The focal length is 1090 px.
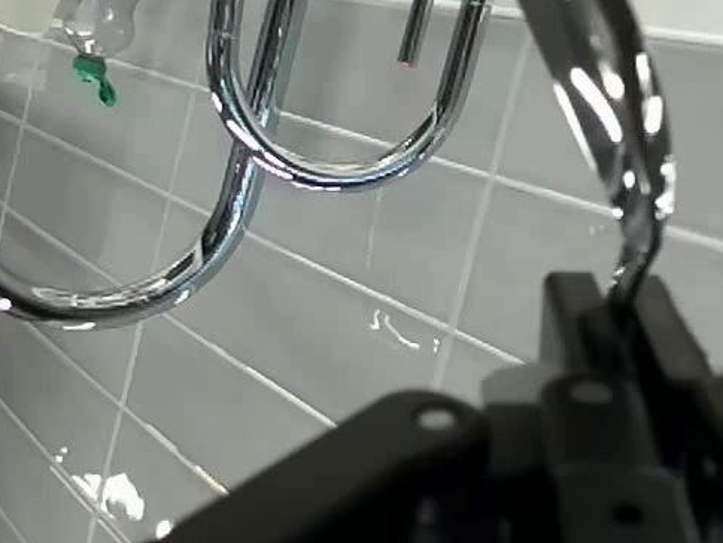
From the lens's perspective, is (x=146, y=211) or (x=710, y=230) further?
(x=146, y=211)

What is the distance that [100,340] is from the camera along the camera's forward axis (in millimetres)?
1087

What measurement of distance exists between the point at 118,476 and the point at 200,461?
148 mm

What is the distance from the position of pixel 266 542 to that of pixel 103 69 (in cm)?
99.2

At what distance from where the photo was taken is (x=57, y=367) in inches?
45.84

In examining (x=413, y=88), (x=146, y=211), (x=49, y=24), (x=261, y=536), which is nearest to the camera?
(x=261, y=536)

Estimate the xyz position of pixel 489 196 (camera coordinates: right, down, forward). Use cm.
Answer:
(8.1, -4.8, 68.3)

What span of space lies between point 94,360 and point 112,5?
34.5cm

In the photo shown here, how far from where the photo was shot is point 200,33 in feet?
3.19

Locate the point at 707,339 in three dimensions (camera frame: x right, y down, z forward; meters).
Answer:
(0.177, 0.035, 0.553)

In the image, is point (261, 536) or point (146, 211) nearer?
point (261, 536)

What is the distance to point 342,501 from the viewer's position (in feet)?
0.34

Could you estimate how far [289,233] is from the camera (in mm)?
852

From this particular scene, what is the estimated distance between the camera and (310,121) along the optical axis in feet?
2.73

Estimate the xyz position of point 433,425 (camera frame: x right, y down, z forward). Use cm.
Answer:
(0.8, 1.7, 11.8)

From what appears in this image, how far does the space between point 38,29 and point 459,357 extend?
0.72m

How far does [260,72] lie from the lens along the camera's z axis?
792 mm

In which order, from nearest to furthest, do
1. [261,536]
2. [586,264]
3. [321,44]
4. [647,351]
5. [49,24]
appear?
[261,536], [647,351], [586,264], [321,44], [49,24]

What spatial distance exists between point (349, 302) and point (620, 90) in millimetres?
643

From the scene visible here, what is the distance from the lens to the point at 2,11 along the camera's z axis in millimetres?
1171

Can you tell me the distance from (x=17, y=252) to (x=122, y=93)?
0.942 ft

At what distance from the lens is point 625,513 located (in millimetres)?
97

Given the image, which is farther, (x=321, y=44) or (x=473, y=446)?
(x=321, y=44)
